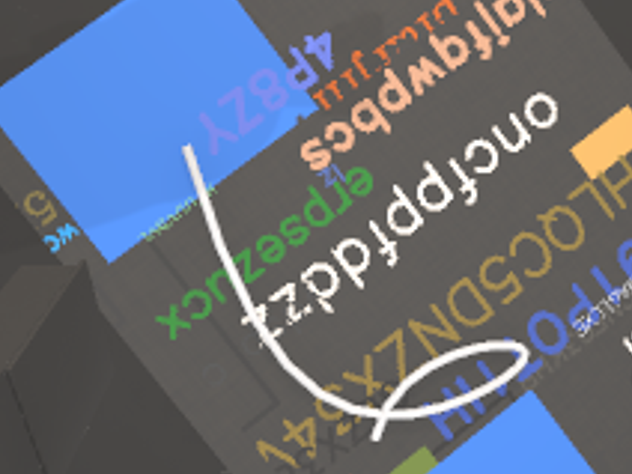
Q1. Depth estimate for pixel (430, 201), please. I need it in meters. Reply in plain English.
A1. It's roughly 0.347 metres from the lens.

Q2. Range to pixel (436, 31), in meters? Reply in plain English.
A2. Maybe 0.341 metres.

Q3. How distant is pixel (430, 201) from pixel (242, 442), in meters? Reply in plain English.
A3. That's roughly 0.164 metres.

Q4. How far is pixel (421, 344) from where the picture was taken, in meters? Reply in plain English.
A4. 0.352 metres.

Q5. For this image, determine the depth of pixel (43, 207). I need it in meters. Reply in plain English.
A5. 0.349 metres or so.

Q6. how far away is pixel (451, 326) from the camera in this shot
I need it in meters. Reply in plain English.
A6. Its depth is about 0.351 metres.

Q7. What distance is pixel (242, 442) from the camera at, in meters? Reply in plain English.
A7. I'd estimate 0.356 metres.

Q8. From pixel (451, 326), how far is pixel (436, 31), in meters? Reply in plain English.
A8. roughly 0.163 metres

